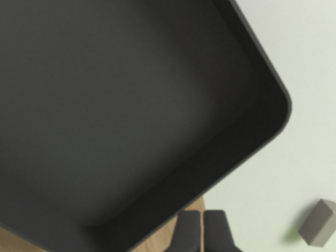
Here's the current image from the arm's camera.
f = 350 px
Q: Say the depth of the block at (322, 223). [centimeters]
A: roughly 37.8 centimeters
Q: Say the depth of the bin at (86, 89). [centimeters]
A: roughly 26.9 centimeters
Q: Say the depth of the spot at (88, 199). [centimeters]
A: roughly 31.2 centimeters
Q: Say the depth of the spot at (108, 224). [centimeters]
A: roughly 32.5 centimeters
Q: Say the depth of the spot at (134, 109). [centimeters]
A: roughly 28.4 centimeters
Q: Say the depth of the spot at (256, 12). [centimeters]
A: roughly 27.7 centimeters
